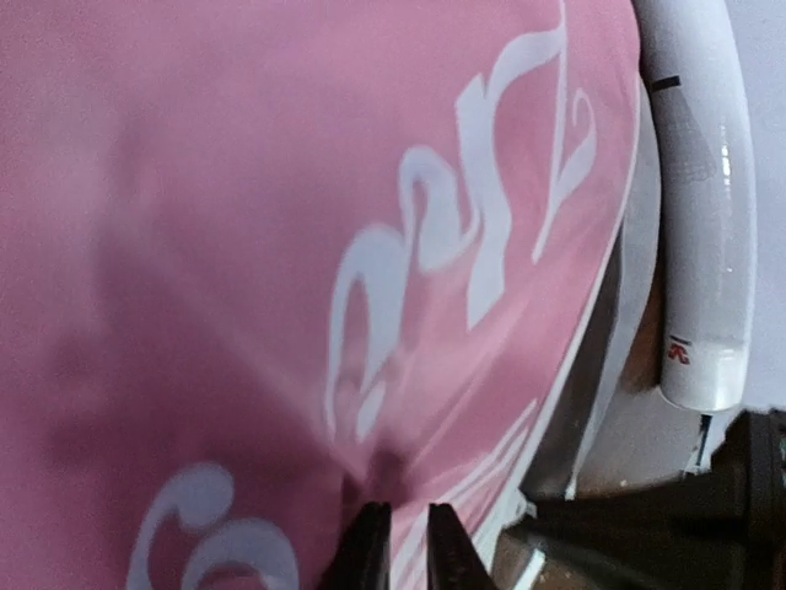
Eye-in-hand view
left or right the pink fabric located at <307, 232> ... left
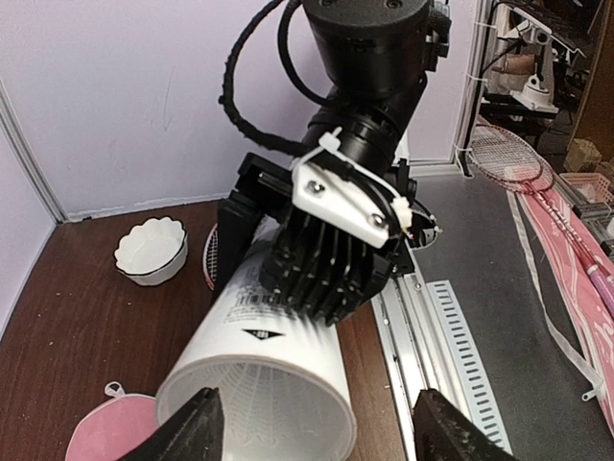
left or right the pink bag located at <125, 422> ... left
